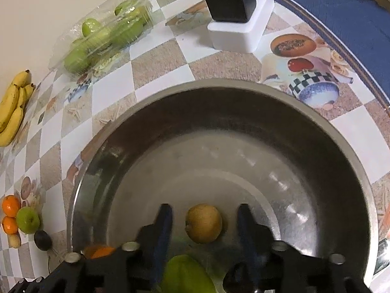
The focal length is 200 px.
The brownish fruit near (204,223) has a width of 1.0 inches.
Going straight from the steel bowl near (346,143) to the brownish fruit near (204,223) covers 4.0 inches.
